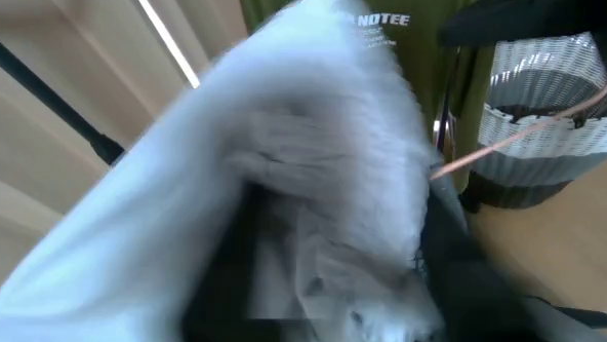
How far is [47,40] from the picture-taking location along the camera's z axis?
47.4cm

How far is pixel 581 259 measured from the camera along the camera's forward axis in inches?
37.66

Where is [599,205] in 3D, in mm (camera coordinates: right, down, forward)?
(931, 110, 1013)

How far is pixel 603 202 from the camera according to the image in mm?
1016

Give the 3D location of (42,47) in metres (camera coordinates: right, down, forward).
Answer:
(-0.370, -0.175, 0.478)

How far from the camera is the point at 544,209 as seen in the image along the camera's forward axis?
1.04m

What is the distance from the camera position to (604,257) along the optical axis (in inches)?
37.44

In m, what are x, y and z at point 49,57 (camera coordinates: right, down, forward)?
(-0.370, -0.166, 0.491)

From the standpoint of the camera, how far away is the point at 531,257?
3.234 feet

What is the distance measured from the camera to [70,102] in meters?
0.55

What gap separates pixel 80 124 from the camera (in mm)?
474

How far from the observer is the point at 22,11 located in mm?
440

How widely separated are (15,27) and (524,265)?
1270 mm
